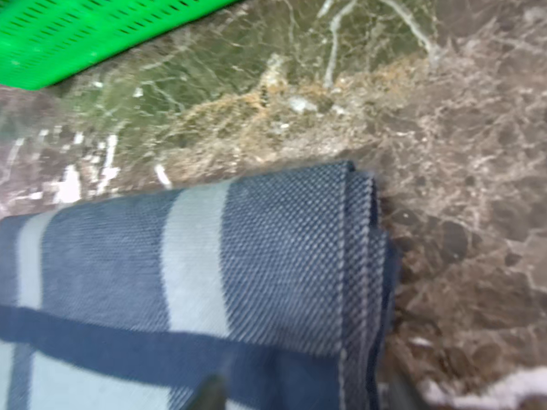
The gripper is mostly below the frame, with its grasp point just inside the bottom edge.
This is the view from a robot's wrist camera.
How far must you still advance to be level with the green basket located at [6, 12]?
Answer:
Counting only the direction the gripper points, the green basket located at [6, 12] is ahead of the jaw tips by 5.0 inches.
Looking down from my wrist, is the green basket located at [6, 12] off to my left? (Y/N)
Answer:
Y
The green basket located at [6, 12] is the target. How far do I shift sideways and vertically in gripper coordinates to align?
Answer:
To center the green basket located at [6, 12] on the tool axis, the gripper moves 6.2 inches to the left and 4.2 inches up.
